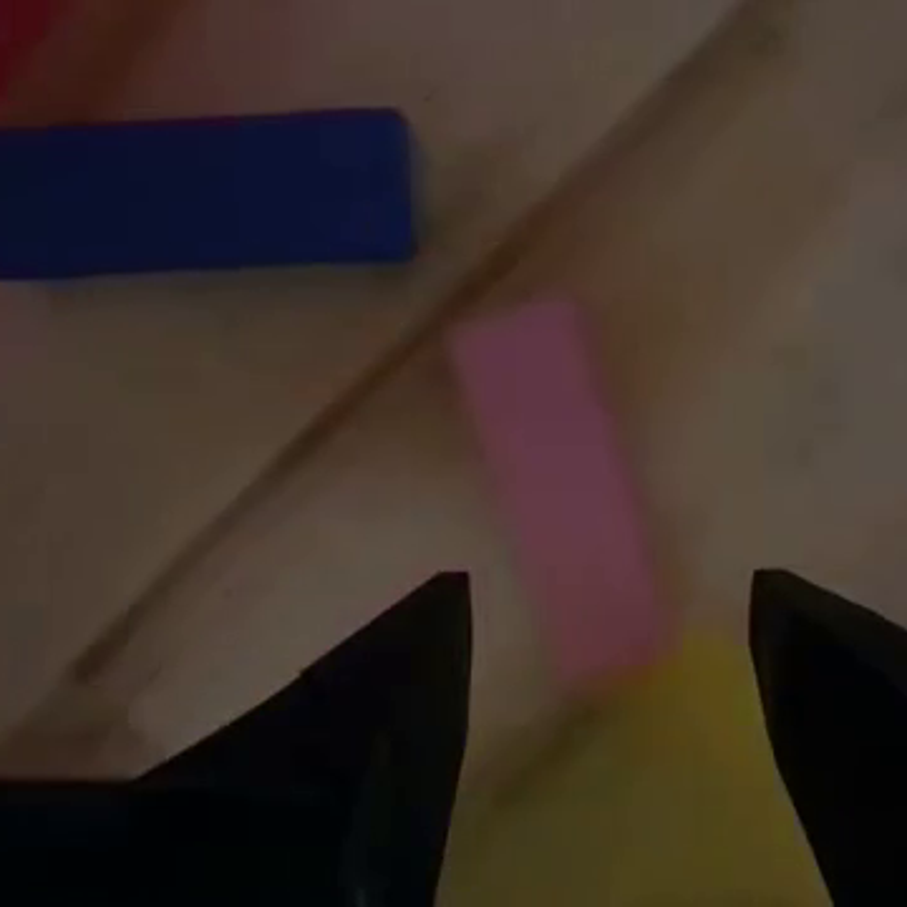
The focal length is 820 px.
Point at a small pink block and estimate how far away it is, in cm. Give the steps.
Position in the image: (563, 482)
Opposite edges: (507, 313), (622, 670)
Apparent span = √((622 − 507)² + (670 − 313)²) = 375 px
True span ≈ 8.0 cm
Depth = focal length × true span ÷ apparent span = 820 × 8.0 ÷ 375 = 17.5 cm
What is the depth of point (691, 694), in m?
0.184
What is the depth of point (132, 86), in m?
0.147
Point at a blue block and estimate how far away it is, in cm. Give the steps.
Position in the image: (248, 190)
Opposite edges: (179, 121), (186, 267)
Apparent span = √((186 − 179)² + (267 − 121)²) = 146 px
True span ≈ 2.4 cm
Depth = focal length × true span ÷ apparent span = 820 × 2.4 ÷ 146 = 13.5 cm
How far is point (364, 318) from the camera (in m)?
0.159
